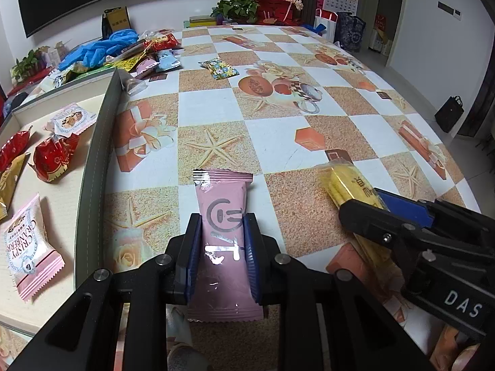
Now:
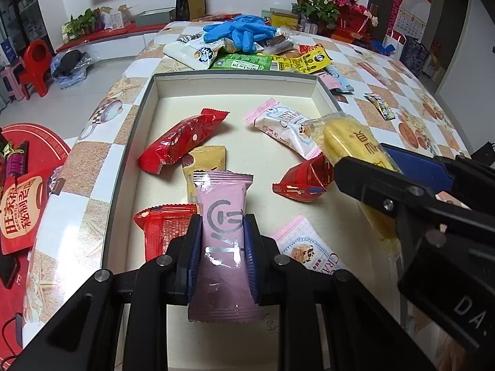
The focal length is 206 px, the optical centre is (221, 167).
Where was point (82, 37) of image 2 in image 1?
[28, 79]
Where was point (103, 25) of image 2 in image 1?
[44, 64]
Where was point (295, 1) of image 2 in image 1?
[216, 4]
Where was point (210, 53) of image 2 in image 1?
[60, 79]
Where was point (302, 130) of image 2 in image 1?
[65, 122]
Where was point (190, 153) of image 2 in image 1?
[12, 162]
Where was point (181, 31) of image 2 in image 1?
hidden
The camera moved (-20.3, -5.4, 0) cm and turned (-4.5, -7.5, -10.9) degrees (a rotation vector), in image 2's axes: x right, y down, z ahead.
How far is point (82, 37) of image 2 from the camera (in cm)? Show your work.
Same point in image 1: (28, 79)
Lens distortion: too large to triangulate
Depth by eye ≈ 133.4 cm
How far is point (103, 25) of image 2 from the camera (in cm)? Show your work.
Same point in image 1: (44, 64)
Lens distortion: too large to triangulate
Depth by eye ≈ 134.0 cm
